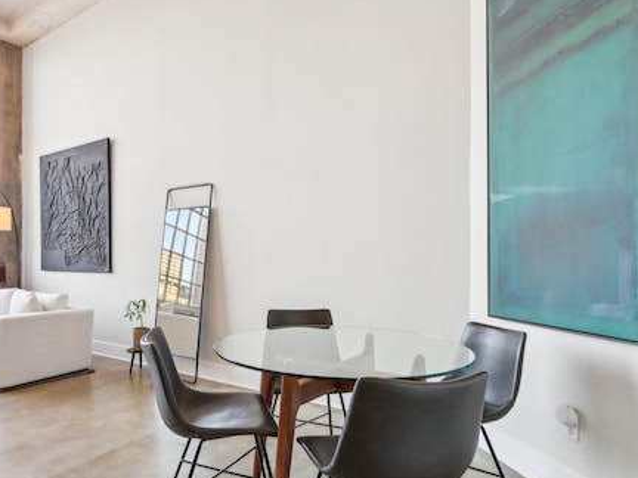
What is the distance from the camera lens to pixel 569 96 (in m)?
2.27

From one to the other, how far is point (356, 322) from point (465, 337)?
932 mm

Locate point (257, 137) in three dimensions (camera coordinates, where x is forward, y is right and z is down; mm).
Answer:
(3942, -553, -880)

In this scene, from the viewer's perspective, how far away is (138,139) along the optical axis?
479 cm

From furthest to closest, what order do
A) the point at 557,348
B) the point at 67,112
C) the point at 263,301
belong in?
the point at 67,112 > the point at 263,301 > the point at 557,348

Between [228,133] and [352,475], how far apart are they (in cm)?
337

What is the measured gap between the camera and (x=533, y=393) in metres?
2.47

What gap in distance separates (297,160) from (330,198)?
0.46 metres

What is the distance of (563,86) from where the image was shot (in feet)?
7.56

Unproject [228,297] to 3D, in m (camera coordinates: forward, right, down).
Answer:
(4.05, -0.85, 0.54)

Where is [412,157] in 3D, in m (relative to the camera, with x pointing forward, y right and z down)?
(3.20, 0.61, -0.55)

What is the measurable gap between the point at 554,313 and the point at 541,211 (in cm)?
50

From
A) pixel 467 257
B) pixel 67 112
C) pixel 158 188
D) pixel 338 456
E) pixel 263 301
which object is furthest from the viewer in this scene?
pixel 67 112

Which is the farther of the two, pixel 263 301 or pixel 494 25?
pixel 263 301

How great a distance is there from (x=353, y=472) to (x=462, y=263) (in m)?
1.90

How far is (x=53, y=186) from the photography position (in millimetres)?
5583

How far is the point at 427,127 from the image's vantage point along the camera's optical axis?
10.3 feet

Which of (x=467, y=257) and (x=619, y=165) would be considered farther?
(x=467, y=257)

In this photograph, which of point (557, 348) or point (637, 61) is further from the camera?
point (557, 348)

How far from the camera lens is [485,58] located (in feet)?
9.37

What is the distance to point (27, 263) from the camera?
19.4 feet

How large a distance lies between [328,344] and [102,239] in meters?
3.86

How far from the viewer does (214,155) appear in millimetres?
4208
